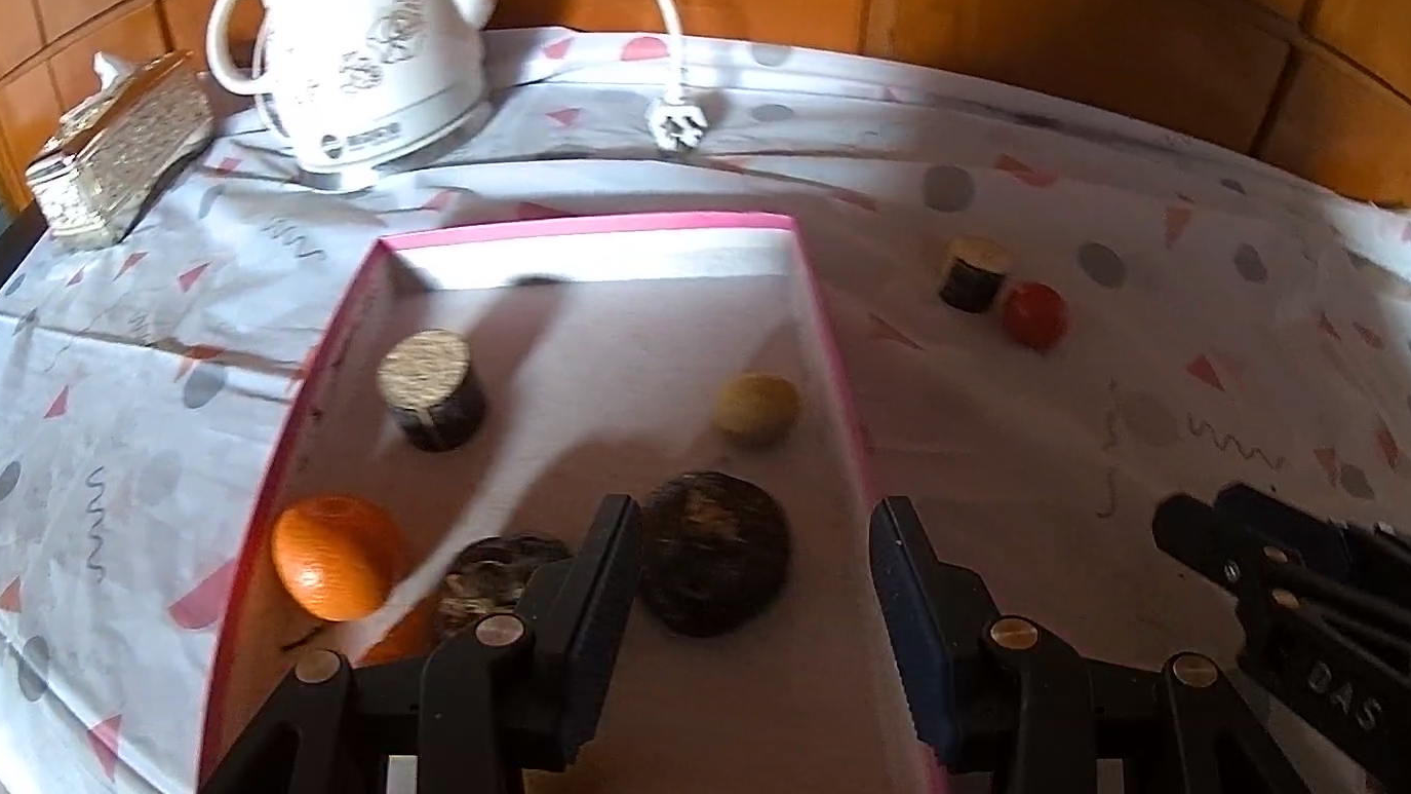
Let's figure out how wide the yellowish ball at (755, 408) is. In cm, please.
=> 3 centimetres
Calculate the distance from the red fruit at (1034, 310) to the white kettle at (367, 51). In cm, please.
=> 38 centimetres
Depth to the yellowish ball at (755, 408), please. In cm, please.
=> 20 centimetres
